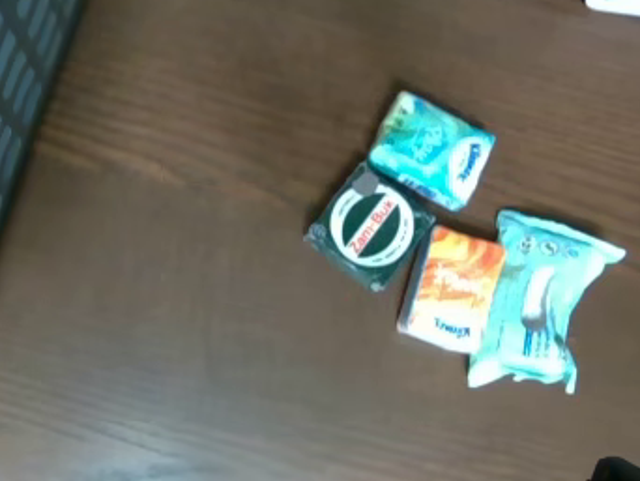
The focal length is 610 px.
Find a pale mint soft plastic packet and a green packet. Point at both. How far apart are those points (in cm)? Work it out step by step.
Pale mint soft plastic packet: at (556, 259), depth ~ 40.1 cm
Green packet: at (369, 231), depth ~ 40.2 cm
Difference across the image ~ 12.5 cm
Depth difference = 40.2 - 40.1 = 0.1 cm
Distance = sqrt(difference across the image**2 + depth difference**2) = sqrt(12.5**2 + 0.1**2) = 12.5 cm
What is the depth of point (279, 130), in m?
0.429
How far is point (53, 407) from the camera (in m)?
0.403
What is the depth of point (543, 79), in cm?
44.7
